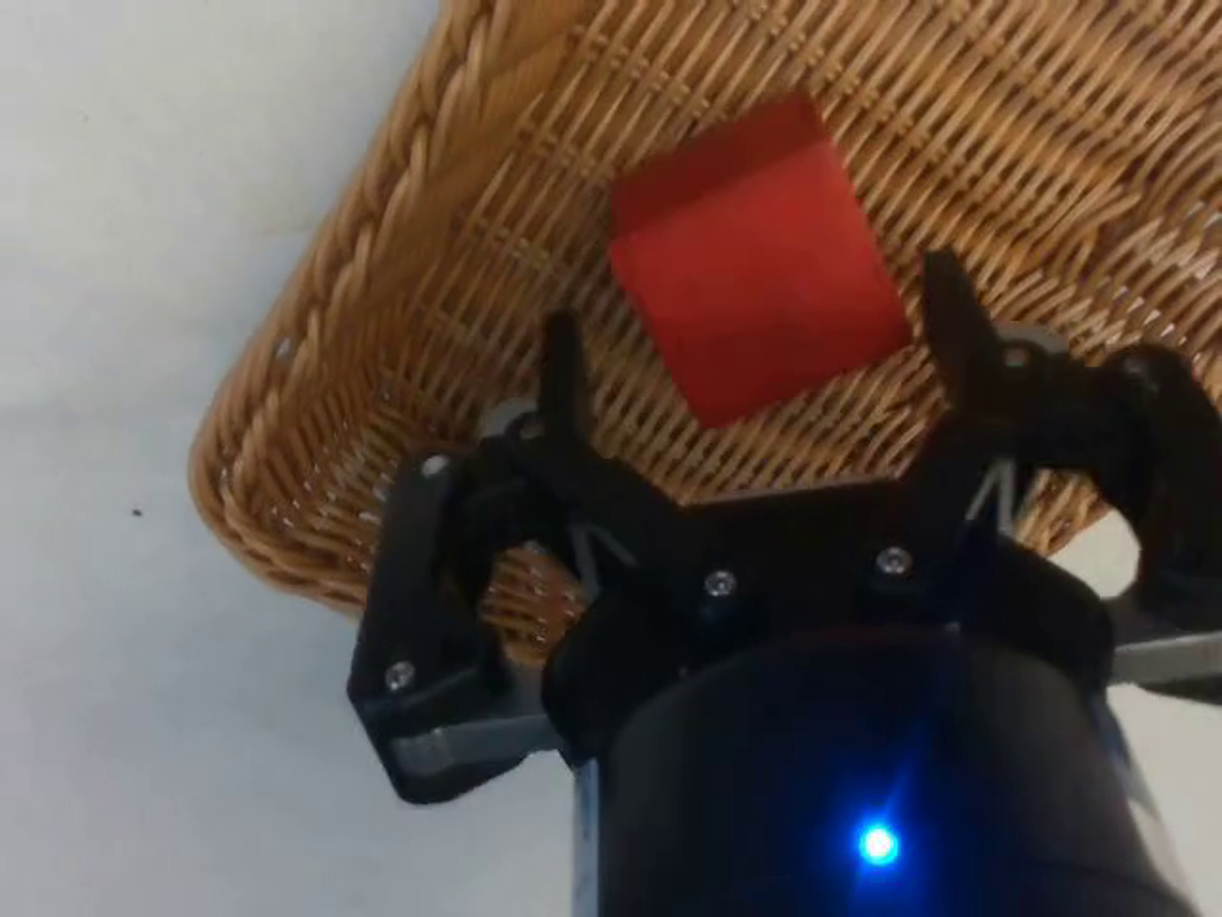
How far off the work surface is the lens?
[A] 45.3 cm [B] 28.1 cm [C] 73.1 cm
B
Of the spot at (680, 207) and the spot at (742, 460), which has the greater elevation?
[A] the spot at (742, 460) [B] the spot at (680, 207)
B
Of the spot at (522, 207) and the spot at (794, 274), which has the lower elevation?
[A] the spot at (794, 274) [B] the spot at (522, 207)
B
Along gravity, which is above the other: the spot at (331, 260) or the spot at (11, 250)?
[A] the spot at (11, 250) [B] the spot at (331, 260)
B
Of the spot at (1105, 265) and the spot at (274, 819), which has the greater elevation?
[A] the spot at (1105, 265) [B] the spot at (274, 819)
A
